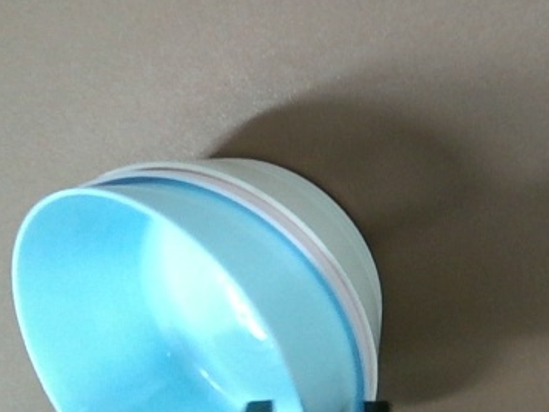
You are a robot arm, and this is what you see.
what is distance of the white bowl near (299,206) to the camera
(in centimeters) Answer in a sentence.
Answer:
The depth of the white bowl near (299,206) is 16.8 cm.
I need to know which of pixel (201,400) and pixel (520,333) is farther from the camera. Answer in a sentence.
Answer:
When pixel (201,400) and pixel (520,333) are compared by camera distance, the farther is pixel (201,400).
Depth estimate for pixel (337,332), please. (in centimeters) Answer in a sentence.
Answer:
Relative to the camera, pixel (337,332) sits at a depth of 15.3 cm.
